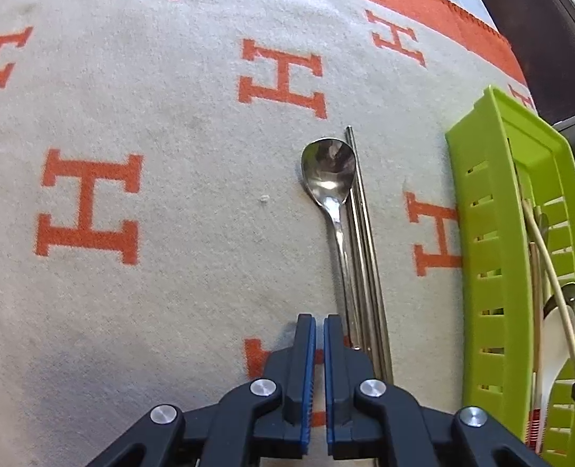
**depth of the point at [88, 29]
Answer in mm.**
125 mm.

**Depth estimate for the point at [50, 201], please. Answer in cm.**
10.7 cm.

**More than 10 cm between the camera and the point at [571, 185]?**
Yes.

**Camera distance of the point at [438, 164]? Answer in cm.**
17.8 cm.

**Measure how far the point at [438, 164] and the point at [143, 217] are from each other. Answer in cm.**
16.3 cm.

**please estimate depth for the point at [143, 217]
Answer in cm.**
11.9 cm.

